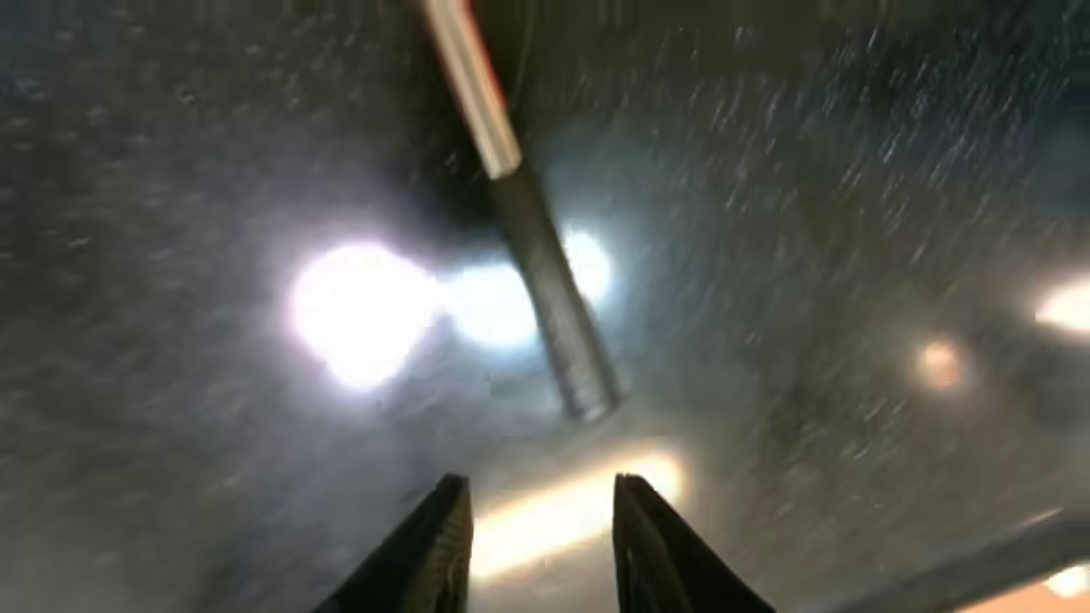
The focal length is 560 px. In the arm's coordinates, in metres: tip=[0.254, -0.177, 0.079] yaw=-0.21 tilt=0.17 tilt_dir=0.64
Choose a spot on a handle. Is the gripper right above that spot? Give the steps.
Handle: pixel (544, 280)
Where the gripper would land: (518, 322)
Error right in the picture ≈ 0.007 m
Error up in the picture ≈ 0.014 m
Picture right, in the arm's axes = (cos(yaw), sin(yaw)) = (cos(-0.21), sin(-0.21)) = (0.978, -0.208)
Picture up, in the arm's axes = (-sin(yaw), cos(yaw)) = (0.208, 0.978)
Move = error right × picture right + error up × picture up = 0.007 × (0.978, -0.208) + 0.014 × (0.208, 0.978) = (0.010, 0.012) m
New position = tip + move = (0.254, -0.177) + (0.010, 0.012) = (0.264, -0.165) m
Distance to move = √(0.010² + 0.012²) = 0.016 m
Lined up (within 0.02 m)? 0.016 < 0.02, so yes
